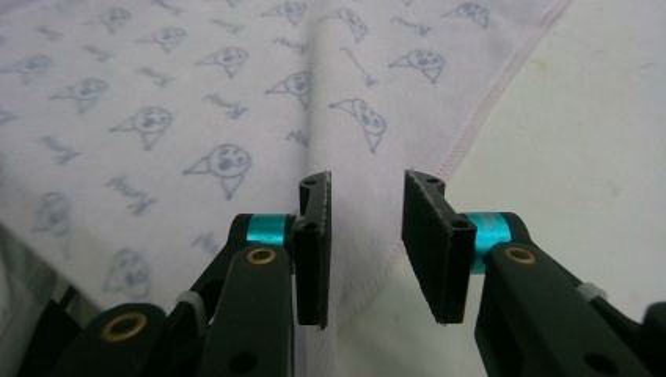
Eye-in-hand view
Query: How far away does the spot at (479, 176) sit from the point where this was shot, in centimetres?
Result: 14.5 cm from the camera.
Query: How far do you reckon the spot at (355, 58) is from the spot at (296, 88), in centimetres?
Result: About 4.0 cm apart.
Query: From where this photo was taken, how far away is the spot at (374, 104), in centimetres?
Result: Roughly 17.2 cm from the viewpoint.
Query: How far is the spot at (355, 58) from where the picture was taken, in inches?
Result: I'd estimate 7.7 in.
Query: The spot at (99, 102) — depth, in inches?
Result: About 7.3 in from the camera.
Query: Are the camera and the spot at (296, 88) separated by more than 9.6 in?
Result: no
